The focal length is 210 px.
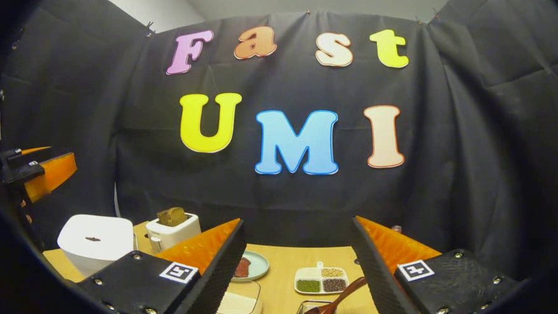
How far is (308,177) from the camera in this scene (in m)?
0.85

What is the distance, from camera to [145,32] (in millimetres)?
1017

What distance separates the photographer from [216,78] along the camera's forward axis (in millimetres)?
929

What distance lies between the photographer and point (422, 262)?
6.6 cm

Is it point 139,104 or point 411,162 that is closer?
point 411,162

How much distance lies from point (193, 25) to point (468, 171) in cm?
169.6

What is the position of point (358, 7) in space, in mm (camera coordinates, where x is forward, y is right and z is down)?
(1659, 910, -1980)

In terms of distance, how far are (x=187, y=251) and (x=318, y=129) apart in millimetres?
808

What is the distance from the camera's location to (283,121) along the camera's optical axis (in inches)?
34.53

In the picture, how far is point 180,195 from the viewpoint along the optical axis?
0.94 metres

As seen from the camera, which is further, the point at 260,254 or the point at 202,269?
the point at 260,254

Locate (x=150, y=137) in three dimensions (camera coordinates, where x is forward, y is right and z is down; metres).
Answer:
(0.965, -0.716, -0.097)

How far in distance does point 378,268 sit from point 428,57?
114.6 cm

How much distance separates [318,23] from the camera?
0.87m

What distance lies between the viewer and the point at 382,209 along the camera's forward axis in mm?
792

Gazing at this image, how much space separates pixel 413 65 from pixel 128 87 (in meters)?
1.71
